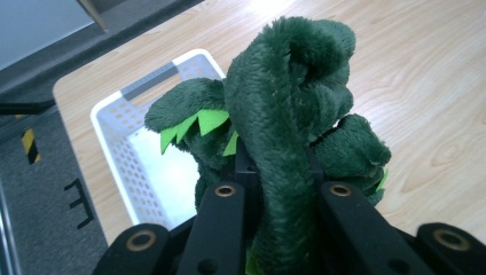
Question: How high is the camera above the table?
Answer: 33.1 centimetres.

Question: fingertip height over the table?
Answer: 22.3 centimetres.

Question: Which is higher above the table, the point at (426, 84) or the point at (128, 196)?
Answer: The point at (128, 196).

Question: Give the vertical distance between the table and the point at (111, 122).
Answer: 4.7 centimetres.

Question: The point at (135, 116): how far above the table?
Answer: 3.0 centimetres.

